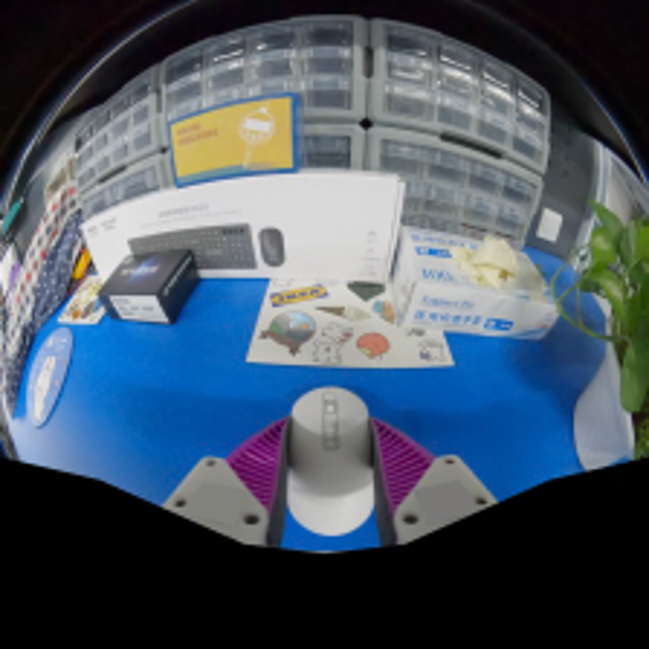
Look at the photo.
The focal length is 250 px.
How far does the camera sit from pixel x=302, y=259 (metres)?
Depth: 0.301 m.

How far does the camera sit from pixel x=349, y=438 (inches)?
About 5.0 in from the camera.

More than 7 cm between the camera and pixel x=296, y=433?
yep

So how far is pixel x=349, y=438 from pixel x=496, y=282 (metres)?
About 0.217 m.

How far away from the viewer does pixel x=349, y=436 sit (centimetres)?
Somewhere near 12.9 cm.

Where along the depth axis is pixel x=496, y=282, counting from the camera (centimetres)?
About 21.8 cm from the camera.

